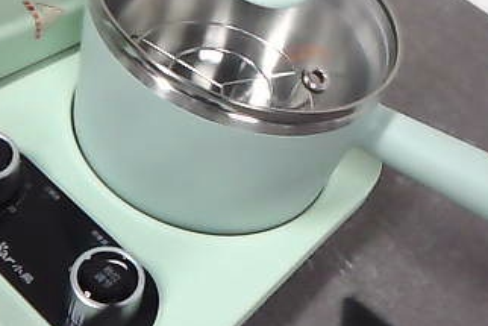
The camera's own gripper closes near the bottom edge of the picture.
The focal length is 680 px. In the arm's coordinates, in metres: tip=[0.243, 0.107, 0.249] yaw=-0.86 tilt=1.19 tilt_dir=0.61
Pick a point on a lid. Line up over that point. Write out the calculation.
Lid: pixel (240, 17)
Going straight down, the gripper lands: below the picture
Error right in the picture ≈ 0.022 m
Error up in the picture ≈ 0.221 m
Picture right, in the arm's axes = (cos(yaw), sin(yaw)) = (cos(-0.86), sin(-0.86)) = (0.652, -0.758)
Picture up, in the arm's axes = (-sin(yaw), cos(yaw)) = (0.758, 0.652)
Move = error right × picture right + error up × picture up = 0.022 × (0.652, -0.758) + 0.221 × (0.758, 0.652) = (0.182, 0.127) m
Target = tip + move = (0.243, 0.107) + (0.182, 0.127) = (0.425, 0.234) m
Length of the move = √(0.182² + 0.127²) = 0.222 m
Already lined up (within 0.02 m)? 0.222 ≥ 0.02, so no
